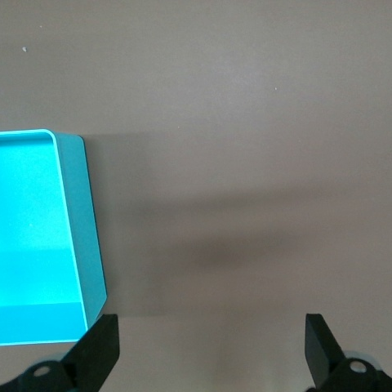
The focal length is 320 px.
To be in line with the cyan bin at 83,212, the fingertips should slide 22.6cm left.
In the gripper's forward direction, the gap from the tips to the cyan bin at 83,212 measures 33.6cm.
